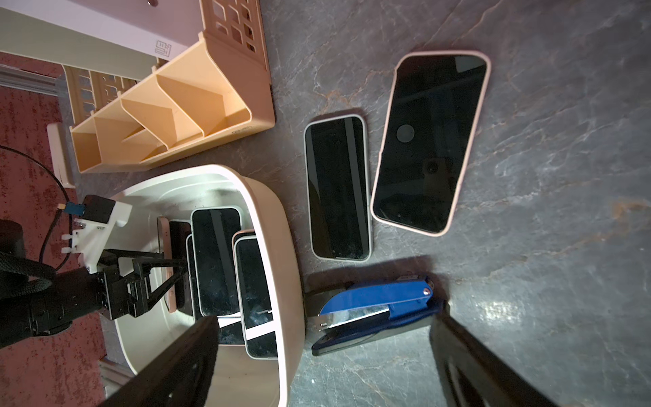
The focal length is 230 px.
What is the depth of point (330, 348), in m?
0.245
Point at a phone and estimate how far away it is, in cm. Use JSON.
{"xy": [439, 79], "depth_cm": 20.7}
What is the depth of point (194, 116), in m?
0.281
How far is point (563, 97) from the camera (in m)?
0.175
